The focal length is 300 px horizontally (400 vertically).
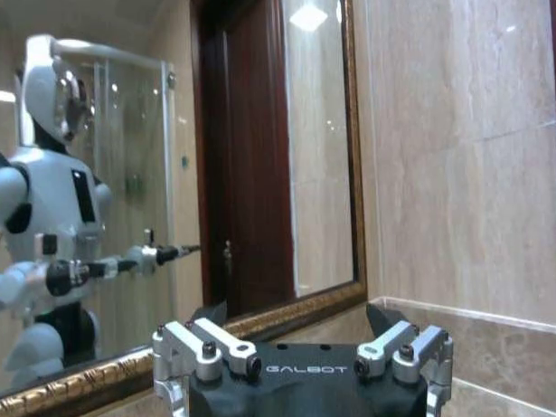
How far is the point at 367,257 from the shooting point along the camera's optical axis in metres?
0.80

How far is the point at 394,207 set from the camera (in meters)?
0.81

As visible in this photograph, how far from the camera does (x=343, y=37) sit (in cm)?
87.4

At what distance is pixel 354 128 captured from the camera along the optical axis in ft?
2.68

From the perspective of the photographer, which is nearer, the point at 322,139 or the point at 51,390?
the point at 51,390

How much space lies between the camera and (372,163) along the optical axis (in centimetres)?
84.1

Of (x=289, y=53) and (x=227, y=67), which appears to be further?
(x=227, y=67)

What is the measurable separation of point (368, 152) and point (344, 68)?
0.644 feet

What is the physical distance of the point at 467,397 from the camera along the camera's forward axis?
0.61m

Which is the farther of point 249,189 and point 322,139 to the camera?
point 249,189

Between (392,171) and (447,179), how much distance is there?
0.15 metres

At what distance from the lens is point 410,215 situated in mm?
774

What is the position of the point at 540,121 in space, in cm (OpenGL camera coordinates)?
(52.2, 12.9, -57.5)

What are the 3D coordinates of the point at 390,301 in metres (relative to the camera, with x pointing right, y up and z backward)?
(0.309, -0.193, -0.802)

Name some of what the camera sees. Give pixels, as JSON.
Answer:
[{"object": "mirror", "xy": [170, 200]}]

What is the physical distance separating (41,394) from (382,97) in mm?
863

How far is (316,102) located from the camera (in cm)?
101.9

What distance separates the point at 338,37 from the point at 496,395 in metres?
0.84
